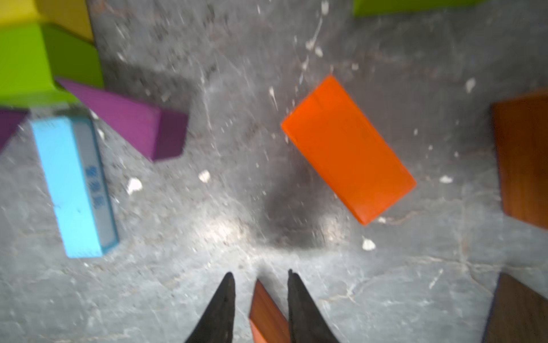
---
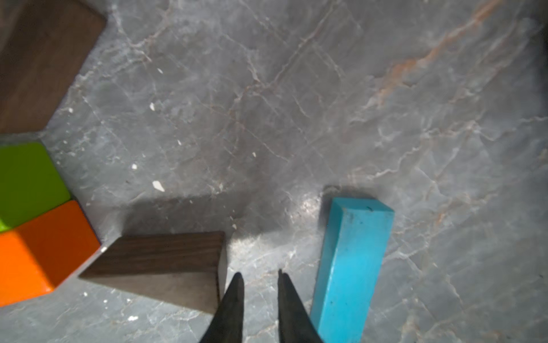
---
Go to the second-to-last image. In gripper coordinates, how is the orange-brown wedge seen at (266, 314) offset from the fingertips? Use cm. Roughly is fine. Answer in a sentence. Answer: Your fingertips get to the orange-brown wedge seen at (266, 314) if you move the hand 0 centimeters to the right, 4 centimeters down and 1 centimeter forward.
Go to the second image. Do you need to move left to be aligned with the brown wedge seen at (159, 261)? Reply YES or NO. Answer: YES
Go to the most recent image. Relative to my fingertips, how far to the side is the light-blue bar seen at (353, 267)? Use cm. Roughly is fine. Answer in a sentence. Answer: Lining my fingers up with the light-blue bar seen at (353, 267) takes a sideways move of 5 centimeters to the right.
